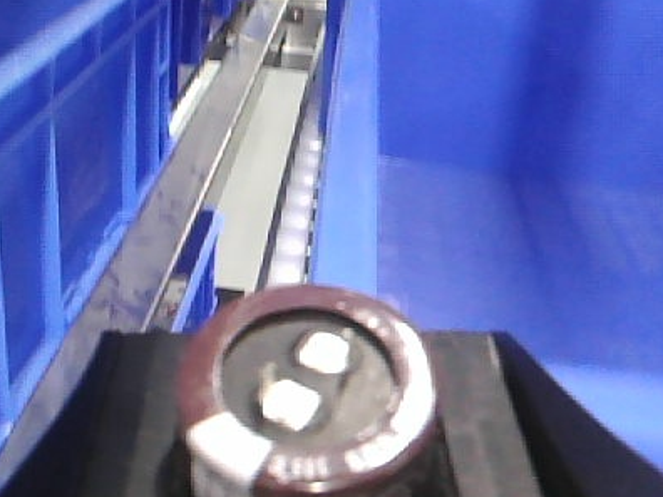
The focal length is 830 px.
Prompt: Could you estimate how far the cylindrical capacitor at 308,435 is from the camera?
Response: 8.5 cm

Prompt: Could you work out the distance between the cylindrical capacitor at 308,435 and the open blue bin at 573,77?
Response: 55.4 cm

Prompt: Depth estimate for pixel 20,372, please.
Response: 38.9 cm

